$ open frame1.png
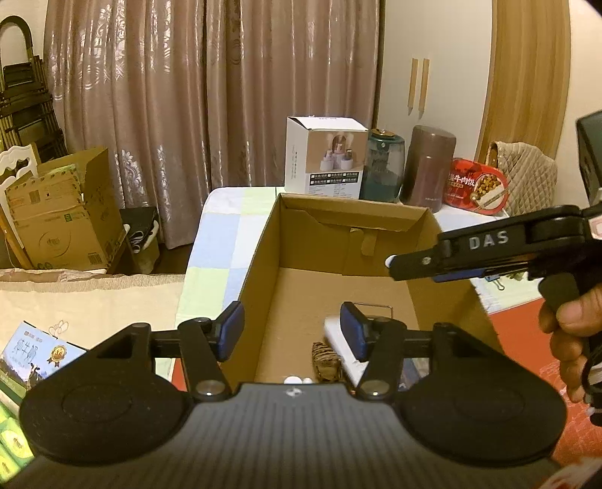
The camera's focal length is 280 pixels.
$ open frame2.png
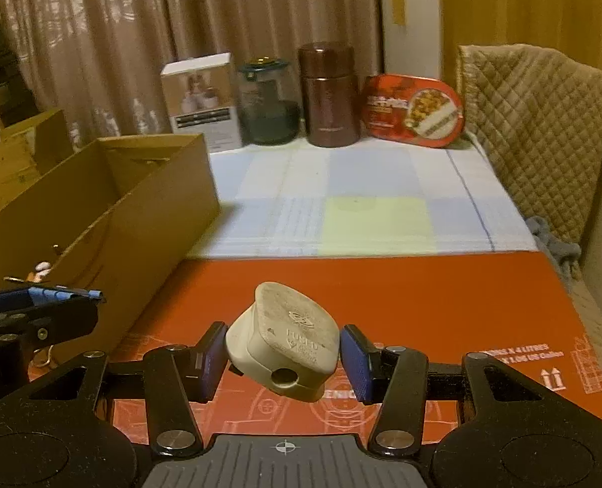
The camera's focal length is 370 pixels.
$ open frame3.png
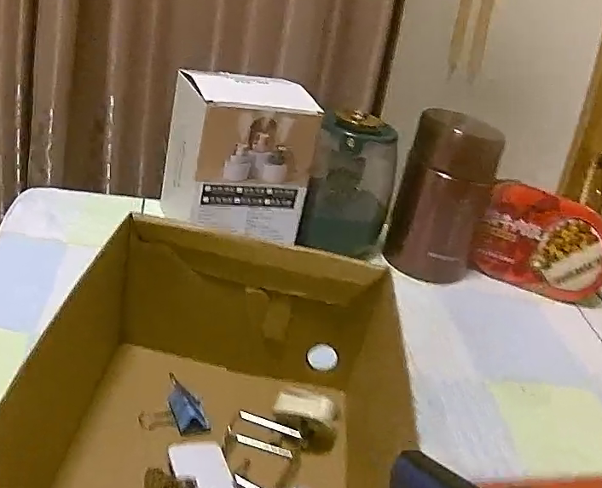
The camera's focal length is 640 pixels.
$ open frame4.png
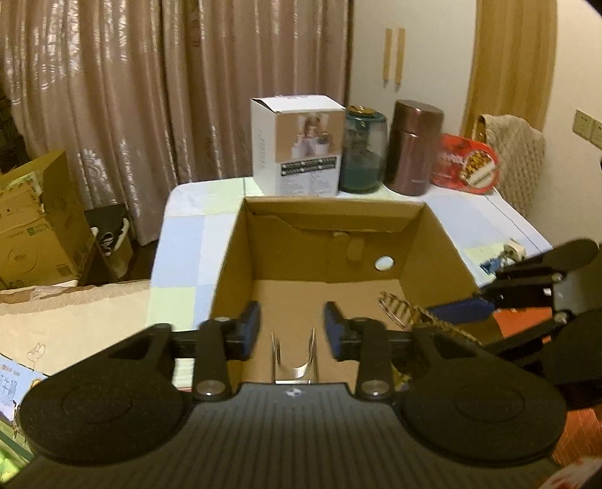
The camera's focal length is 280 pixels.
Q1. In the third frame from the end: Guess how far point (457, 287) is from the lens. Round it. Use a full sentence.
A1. The camera is separated from point (457, 287) by 39cm.

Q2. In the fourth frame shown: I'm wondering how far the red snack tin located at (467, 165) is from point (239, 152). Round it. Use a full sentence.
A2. The 3D distance between point (239, 152) and the red snack tin located at (467, 165) comes to 110cm.

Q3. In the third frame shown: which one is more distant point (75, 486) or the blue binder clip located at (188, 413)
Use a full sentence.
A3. Ranking point (75, 486) and the blue binder clip located at (188, 413) by depth, the farther comes out as the blue binder clip located at (188, 413).

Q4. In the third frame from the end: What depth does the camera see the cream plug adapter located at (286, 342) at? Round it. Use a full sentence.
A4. The photo places the cream plug adapter located at (286, 342) at a depth of 12cm.

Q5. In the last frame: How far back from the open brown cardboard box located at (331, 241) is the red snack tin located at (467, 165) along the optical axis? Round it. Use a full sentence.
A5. The depth of the red snack tin located at (467, 165) exceeds that of the open brown cardboard box located at (331, 241) by 24cm.

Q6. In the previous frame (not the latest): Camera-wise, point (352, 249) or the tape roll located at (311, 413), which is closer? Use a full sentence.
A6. Out of point (352, 249) and the tape roll located at (311, 413), closest to the camera is the tape roll located at (311, 413).

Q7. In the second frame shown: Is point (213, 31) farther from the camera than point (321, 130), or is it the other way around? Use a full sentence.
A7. Depth comparison of point (213, 31) and point (321, 130): the farther is point (213, 31).

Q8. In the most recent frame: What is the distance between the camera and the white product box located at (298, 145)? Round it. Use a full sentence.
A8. The white product box located at (298, 145) appears at a camera distance of 45cm.

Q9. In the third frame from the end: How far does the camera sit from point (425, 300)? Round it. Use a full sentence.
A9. The range from the camera to point (425, 300) is 38cm.

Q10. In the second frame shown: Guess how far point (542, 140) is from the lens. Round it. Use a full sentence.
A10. Relative to the camera, point (542, 140) sits at a depth of 69cm.

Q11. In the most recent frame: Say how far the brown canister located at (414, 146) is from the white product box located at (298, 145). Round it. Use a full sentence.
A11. The segment joining the brown canister located at (414, 146) and the white product box located at (298, 145) has a length of 25cm.

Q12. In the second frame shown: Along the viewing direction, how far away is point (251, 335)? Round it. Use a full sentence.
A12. Point (251, 335) lies at roughly 12cm from the camera.

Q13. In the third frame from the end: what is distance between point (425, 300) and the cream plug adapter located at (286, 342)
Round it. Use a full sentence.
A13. Measured point to point, point (425, 300) and the cream plug adapter located at (286, 342) are 29cm apart.

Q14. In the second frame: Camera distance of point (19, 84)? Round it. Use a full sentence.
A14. The estimated depth of point (19, 84) from the camera is 148cm.

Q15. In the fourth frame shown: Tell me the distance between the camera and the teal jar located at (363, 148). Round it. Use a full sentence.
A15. Along the camera's viewing axis, the teal jar located at (363, 148) is 50cm out.

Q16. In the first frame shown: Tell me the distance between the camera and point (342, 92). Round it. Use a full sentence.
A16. Measured from the camera, point (342, 92) is 132cm away.

